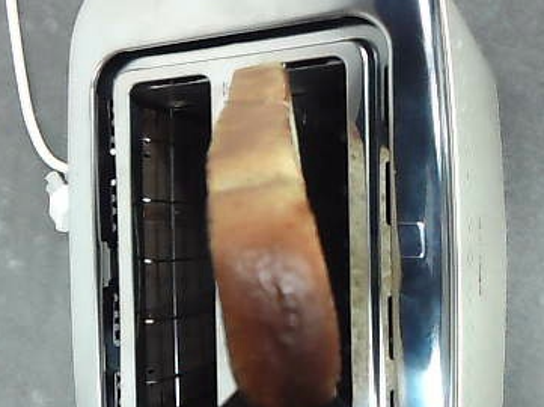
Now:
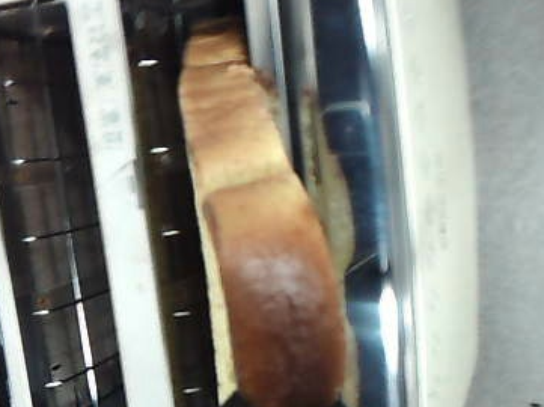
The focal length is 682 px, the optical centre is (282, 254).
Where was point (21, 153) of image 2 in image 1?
[148, 194]
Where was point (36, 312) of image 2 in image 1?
[147, 321]
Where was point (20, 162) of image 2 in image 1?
[147, 200]
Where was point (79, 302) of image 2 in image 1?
[175, 319]
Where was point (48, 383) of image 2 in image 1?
[147, 381]
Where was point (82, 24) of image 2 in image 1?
[219, 98]
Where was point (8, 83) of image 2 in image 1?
[145, 141]
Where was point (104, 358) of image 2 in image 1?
[191, 368]
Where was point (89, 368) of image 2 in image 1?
[177, 375]
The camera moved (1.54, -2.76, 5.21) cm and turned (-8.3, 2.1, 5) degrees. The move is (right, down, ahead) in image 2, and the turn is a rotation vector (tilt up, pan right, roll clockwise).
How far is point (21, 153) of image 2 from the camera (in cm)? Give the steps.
Same point in image 1: (148, 194)
Lens distortion: small
Corrected for the turn = (148, 194) rotated by (8.3, -2.1, -5) degrees = (109, 105)
Shift in x = 109 - 21 = 88 px
Pixels from centre = 109 - 282 = -173 px
Depth = (focal length * move right - pixels from centre * move ahead) / shift = (682 * 1.54 - (-173) * 5.21) / 88 = (1050.28 - (-901.33)) / 88 = 1951.61 / 88 = 22.2 cm
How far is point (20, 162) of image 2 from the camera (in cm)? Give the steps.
Same point in image 1: (147, 200)
Lens distortion: small
Corrected for the turn = (147, 200) rotated by (8.3, -2.1, -5) degrees = (109, 112)
Shift in x = 109 - 20 = 89 px
Pixels from centre = 109 - 282 = -173 px
Depth = (focal length * move right - pixels from centre * move ahead) / shift = (682 * 1.54 - (-173) * 5.21) / 89 = (1050.28 - (-901.33)) / 89 = 1951.61 / 89 = 21.9 cm
